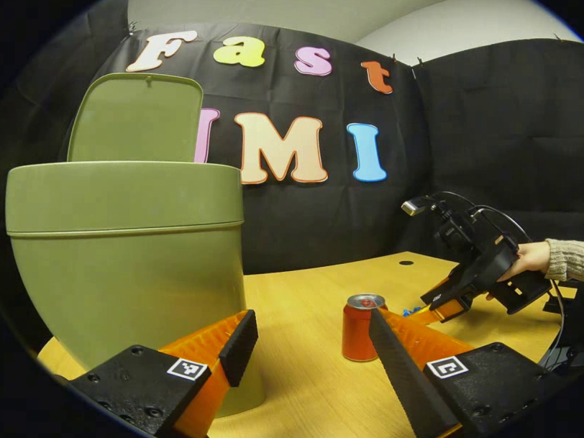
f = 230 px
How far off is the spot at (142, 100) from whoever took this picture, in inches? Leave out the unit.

8.6

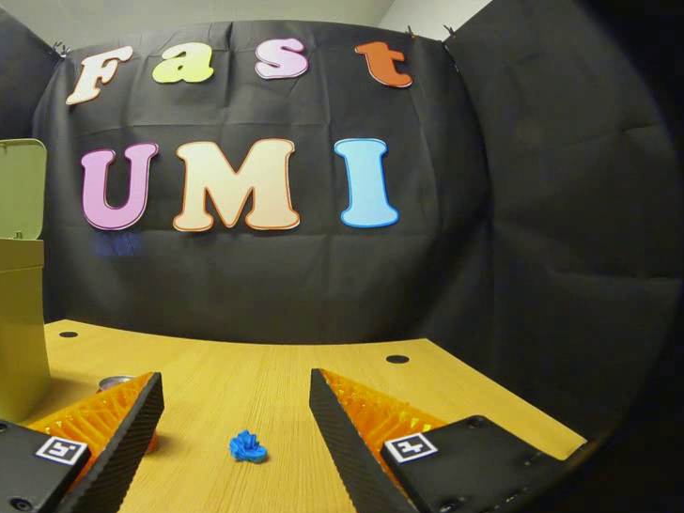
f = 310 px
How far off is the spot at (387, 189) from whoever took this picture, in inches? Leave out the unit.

34.0

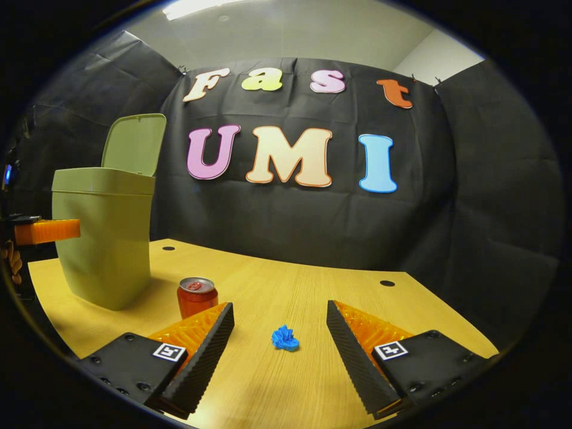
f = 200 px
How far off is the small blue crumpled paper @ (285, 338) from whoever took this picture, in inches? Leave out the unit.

9.7

